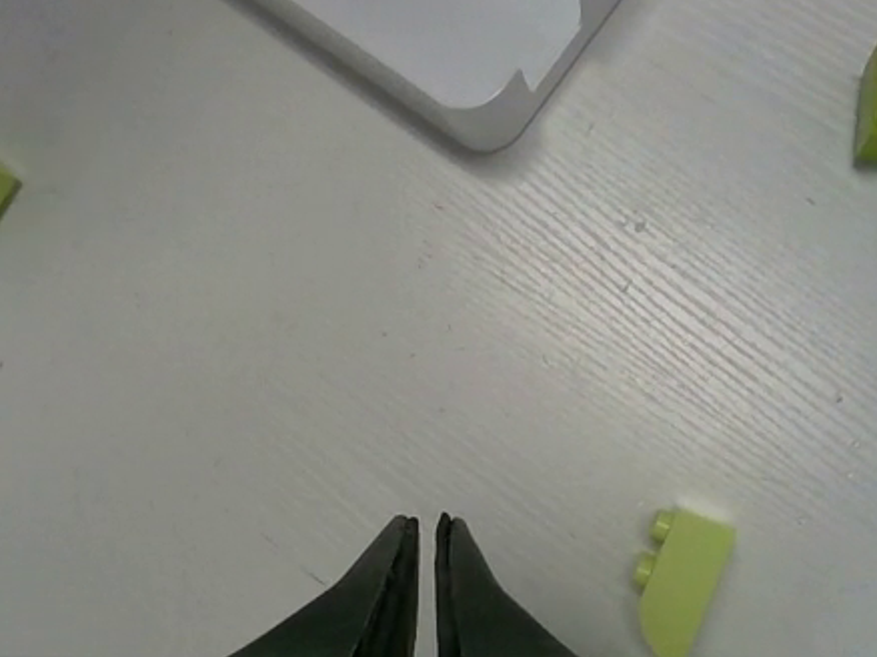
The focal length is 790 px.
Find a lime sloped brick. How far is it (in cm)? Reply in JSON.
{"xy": [685, 583], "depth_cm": 24.2}
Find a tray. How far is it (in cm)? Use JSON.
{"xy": [501, 107], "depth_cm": 26.3}
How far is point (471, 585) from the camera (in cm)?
10.8
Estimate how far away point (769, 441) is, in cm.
26.8
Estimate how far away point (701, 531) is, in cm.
24.2
